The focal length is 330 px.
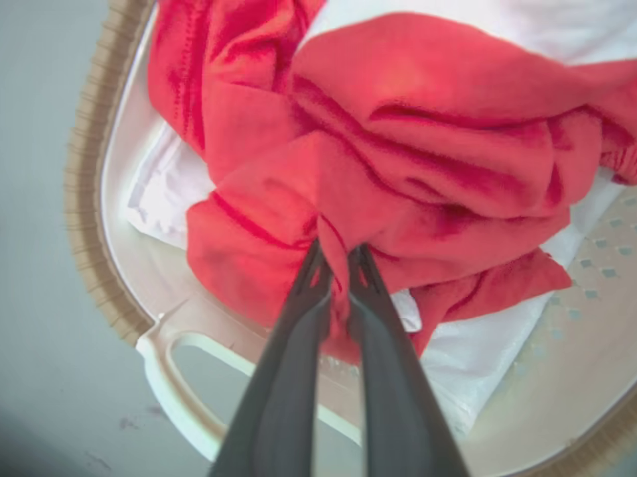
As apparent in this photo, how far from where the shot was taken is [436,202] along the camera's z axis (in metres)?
0.099

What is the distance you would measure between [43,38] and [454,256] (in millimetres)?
384

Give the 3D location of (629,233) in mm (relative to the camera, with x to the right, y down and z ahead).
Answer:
(145, -2, 140)

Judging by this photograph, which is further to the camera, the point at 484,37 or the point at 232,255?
the point at 232,255

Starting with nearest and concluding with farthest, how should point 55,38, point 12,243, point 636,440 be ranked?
point 636,440 < point 55,38 < point 12,243

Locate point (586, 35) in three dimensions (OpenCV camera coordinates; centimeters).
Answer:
(7.4, -5.6, 8.0)

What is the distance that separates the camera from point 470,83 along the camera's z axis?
0.268 feet

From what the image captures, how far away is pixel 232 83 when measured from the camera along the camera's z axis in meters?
0.115

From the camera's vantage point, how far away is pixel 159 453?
1.108 feet

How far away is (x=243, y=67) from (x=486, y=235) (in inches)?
4.11

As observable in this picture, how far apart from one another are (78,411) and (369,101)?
0.433 m

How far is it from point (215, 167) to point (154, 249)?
0.054 meters

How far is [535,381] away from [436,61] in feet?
0.484

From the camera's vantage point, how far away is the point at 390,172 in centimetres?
9.3

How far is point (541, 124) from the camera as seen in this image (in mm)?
92

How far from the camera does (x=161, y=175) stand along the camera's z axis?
15.0 cm

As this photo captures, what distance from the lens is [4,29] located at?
279 mm

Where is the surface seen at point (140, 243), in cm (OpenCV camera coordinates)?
(-8.0, 0.2, 14.6)

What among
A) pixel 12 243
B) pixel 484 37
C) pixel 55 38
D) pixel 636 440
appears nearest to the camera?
pixel 484 37

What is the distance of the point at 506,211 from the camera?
0.098 metres

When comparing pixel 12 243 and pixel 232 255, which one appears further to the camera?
pixel 12 243

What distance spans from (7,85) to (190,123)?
11.72 inches

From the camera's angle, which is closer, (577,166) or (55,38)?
(577,166)
